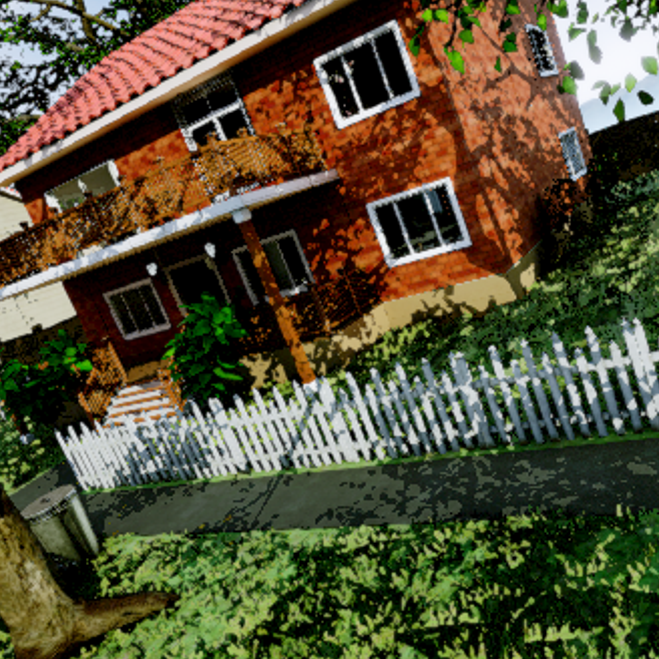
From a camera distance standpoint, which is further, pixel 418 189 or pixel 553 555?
pixel 418 189

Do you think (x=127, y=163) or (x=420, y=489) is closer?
(x=420, y=489)

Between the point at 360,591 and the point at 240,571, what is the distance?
1802 millimetres

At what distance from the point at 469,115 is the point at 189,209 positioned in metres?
7.30

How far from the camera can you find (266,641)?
582 centimetres

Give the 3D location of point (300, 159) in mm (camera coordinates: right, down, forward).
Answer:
(-480, -3397, 12915)

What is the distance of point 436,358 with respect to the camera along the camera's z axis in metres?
11.2

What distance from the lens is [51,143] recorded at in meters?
16.9

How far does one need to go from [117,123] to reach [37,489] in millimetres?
8200

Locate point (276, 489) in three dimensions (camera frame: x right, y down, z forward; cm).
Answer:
(-61, 208, 885)

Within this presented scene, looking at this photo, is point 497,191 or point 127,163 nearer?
point 497,191

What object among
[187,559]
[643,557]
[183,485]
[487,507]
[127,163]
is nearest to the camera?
[643,557]

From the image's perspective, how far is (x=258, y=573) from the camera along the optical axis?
6972mm

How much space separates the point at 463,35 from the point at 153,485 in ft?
29.9

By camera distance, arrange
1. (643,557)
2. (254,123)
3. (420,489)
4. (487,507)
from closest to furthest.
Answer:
(643,557), (487,507), (420,489), (254,123)

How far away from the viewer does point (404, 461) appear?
8.03 m

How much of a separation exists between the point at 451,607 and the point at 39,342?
73.3 feet

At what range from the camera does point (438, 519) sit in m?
6.38

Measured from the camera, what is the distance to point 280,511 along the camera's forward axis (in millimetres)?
8140

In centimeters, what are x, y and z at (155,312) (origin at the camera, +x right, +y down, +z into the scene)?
(-531, -62, 2191)

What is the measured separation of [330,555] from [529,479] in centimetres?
215

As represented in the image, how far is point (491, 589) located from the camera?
511cm

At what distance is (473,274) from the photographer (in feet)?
41.2
